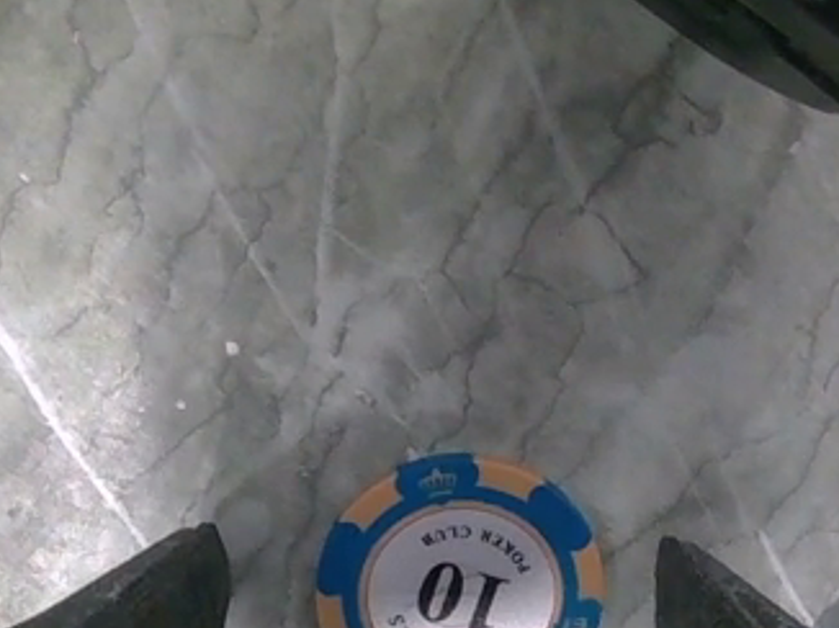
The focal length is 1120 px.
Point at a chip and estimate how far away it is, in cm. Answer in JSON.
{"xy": [456, 564], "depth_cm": 15.4}
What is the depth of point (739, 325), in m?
0.148
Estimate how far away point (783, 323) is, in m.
0.148
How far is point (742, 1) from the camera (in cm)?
10.0
